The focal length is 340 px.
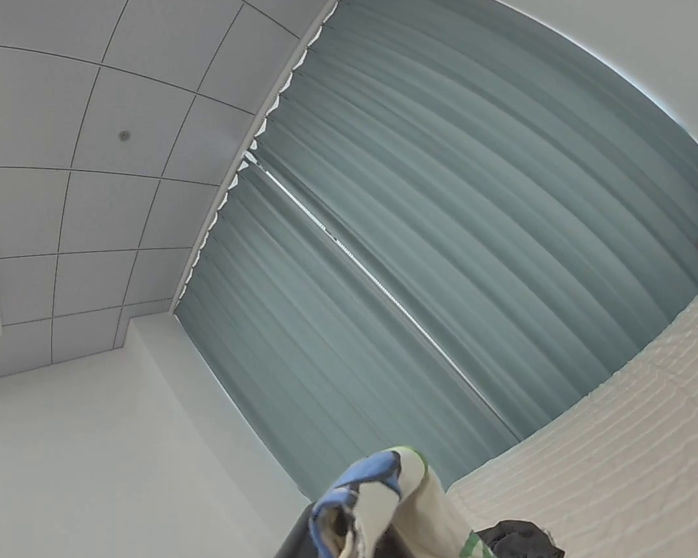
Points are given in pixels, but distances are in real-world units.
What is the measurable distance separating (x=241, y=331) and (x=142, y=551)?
72.09 inches

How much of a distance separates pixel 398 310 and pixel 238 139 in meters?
1.67

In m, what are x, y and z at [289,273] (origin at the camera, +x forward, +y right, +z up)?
(2.281, -0.401, 0.042)

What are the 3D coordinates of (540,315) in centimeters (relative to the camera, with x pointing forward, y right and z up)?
(151.4, 93.9, -15.8)

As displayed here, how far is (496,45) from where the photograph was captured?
1.52 meters

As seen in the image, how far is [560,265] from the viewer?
1.46 metres

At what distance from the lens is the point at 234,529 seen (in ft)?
6.97

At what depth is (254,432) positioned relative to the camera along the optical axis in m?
2.59

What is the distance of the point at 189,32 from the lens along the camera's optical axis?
1.52 metres

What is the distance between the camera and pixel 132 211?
6.710 feet

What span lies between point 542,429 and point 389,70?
2023 millimetres

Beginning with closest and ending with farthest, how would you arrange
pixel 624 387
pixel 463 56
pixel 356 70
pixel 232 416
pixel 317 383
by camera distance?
pixel 624 387 → pixel 463 56 → pixel 356 70 → pixel 317 383 → pixel 232 416

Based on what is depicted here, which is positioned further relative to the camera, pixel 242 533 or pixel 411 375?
pixel 242 533

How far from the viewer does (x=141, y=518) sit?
1.78m

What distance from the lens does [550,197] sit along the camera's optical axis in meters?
1.47

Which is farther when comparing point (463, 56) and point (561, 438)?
point (463, 56)

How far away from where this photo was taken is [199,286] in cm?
284.6

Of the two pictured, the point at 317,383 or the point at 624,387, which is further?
the point at 317,383

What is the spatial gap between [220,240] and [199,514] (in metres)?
2.21

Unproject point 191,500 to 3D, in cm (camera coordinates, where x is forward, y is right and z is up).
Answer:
(212.1, -124.4, -171.6)

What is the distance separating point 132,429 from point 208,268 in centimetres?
151.3

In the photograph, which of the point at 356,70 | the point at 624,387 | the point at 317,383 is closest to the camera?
the point at 624,387

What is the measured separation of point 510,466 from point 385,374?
0.93 meters
